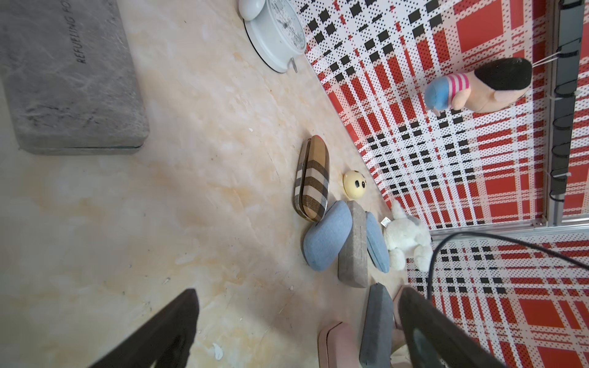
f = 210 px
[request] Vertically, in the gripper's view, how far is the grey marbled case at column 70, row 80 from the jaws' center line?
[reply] up by 8.3 cm
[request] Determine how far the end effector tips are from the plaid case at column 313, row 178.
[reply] ~24.7 cm
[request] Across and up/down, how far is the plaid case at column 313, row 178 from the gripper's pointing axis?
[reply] right by 2.7 cm, down by 5.8 cm
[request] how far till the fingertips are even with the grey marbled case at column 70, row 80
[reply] ~8.5 cm
